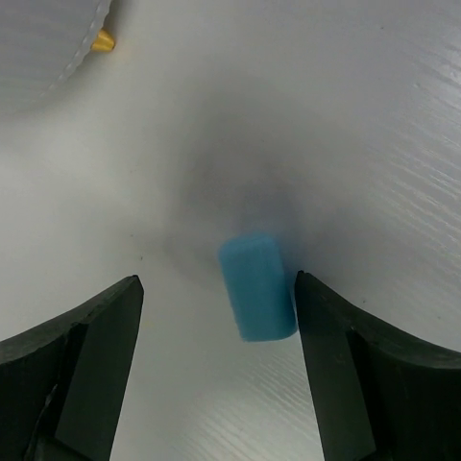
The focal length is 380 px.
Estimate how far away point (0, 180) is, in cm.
19.8
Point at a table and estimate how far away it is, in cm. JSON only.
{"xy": [422, 144], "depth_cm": 12.2}
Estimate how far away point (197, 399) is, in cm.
18.5
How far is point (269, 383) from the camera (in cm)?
16.7
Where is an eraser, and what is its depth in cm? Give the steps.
Location: (256, 288)
Opposite edges: (246, 235), (276, 340)
Size in pixels = √((276 − 246)² + (340 − 235)²) = 109 px
Physical size ≈ 4.1 cm
Depth = focal length × physical size ÷ size in pixels = 380 × 4.1 ÷ 109 = 14.3 cm
